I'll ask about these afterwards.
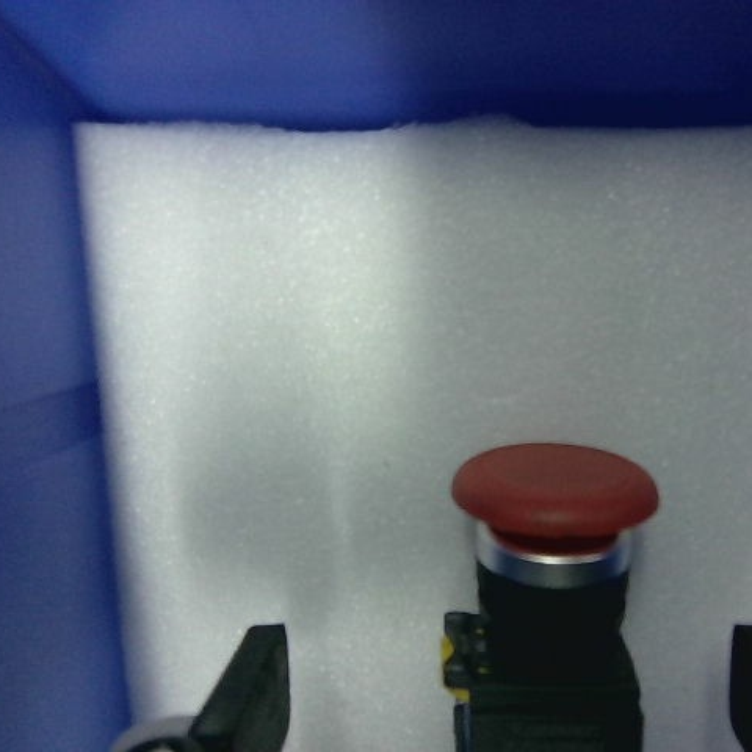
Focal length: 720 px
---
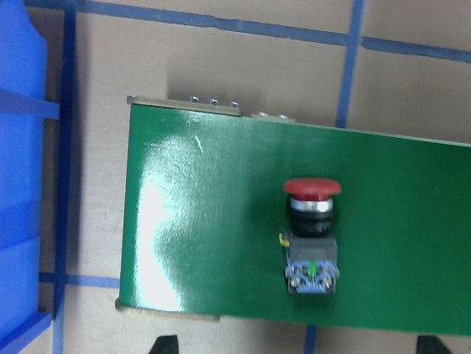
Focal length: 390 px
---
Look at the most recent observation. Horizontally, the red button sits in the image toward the right.
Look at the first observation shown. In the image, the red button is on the right.
